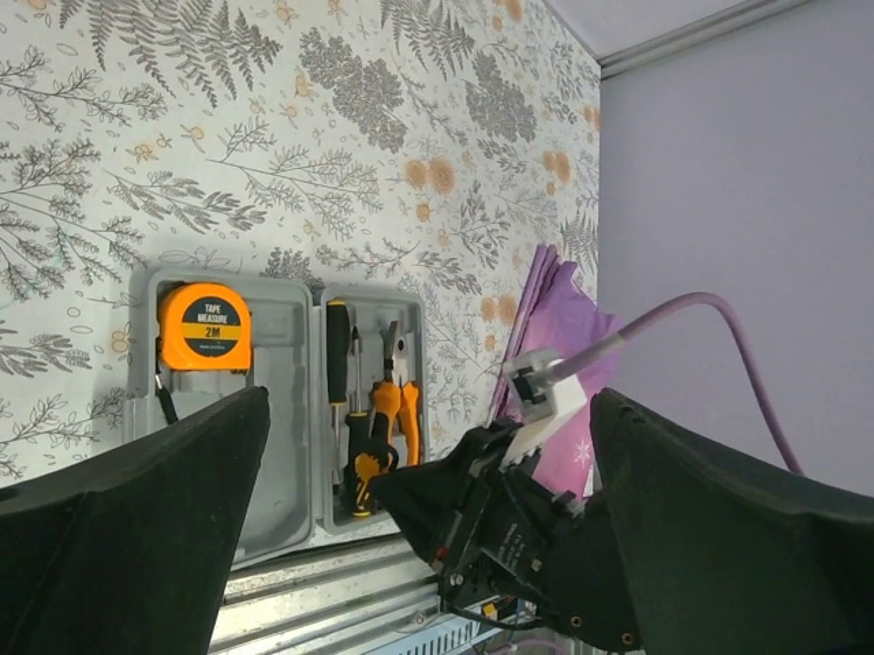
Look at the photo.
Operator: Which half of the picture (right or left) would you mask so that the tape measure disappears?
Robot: left
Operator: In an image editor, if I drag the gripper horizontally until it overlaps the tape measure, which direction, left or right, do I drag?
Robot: left
